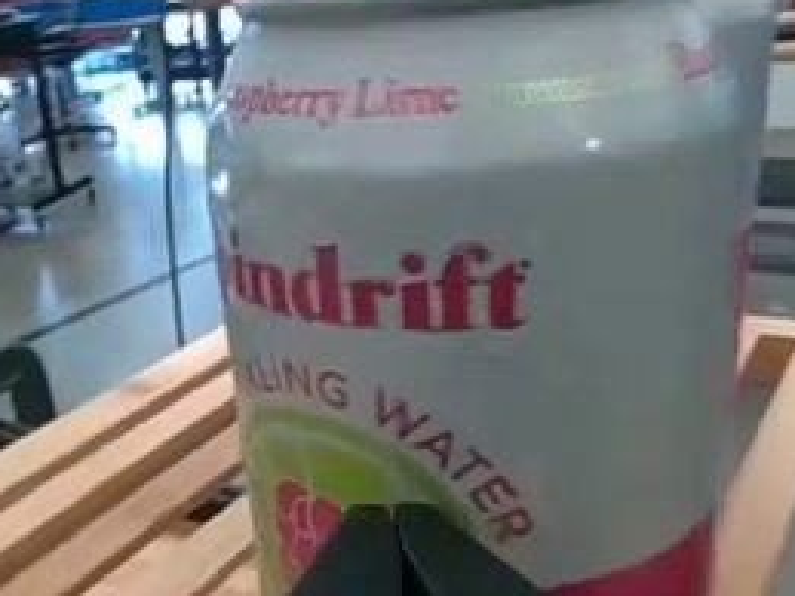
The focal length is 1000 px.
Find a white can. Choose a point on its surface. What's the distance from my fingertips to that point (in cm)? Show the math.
Where the fingertips would meet: pixel (405, 537), depth ≈ 10.9 cm
White can: pixel (477, 213), depth ≈ 9.7 cm
Ahead = object depth − fingertip depth = 9.7 − 10.9 = -1.2 cm
Right of the fingertips ≈ 0.6 cm
Down from the fingertips ≈ -3.3 cm
Straight-line distance = √(ahead² + right² + down²) = √((-1.2)² + 0.6² + (-3.3)²) = 3.6 cm
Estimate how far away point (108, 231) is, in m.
4.47
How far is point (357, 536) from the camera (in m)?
0.10
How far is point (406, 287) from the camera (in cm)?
10.1
